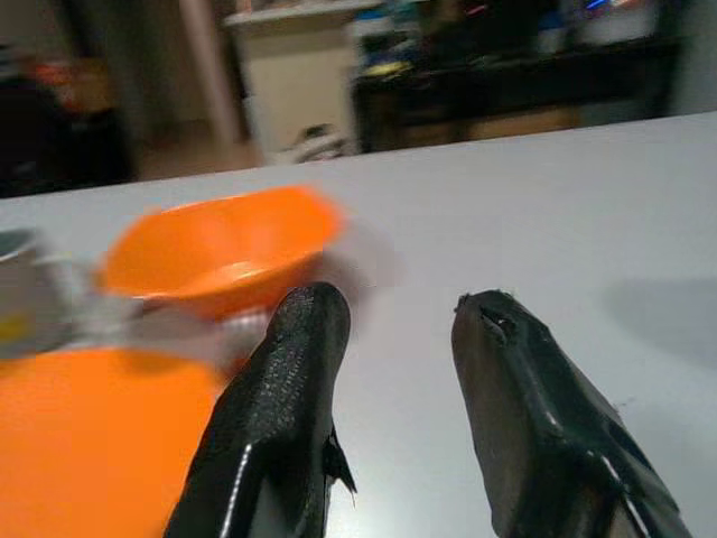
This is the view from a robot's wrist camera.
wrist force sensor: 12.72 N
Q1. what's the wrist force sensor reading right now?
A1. it's reading 12.72 N.

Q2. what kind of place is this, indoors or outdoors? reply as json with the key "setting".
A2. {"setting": "indoors"}

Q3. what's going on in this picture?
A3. two dark gripper fingers reach out over a pale tabletop, with some bright orange items and a greyish container off to the left and a blurry room behind.

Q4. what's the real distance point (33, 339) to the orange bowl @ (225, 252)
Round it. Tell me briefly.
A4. That's roughly 16 cm.

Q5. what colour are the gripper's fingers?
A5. they're black.

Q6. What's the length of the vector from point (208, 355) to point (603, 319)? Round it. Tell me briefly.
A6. Estimated: 27 cm.

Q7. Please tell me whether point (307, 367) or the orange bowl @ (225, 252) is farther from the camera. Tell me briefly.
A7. The orange bowl @ (225, 252) is deeper.

